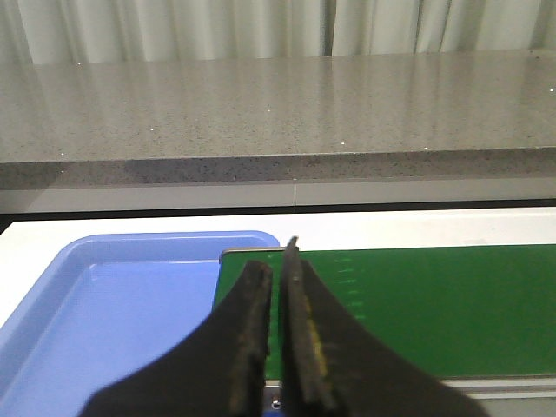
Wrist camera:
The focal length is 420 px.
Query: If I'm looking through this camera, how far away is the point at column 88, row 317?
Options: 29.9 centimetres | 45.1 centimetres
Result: 45.1 centimetres
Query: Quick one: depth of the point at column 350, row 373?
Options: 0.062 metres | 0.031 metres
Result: 0.062 metres
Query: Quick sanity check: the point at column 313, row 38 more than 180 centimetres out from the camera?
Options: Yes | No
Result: No
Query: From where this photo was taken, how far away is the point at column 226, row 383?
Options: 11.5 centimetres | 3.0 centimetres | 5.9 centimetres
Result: 5.9 centimetres
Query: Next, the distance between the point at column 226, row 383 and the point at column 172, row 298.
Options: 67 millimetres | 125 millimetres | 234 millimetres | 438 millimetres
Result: 438 millimetres
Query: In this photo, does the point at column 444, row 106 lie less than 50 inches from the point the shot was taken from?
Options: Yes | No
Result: Yes
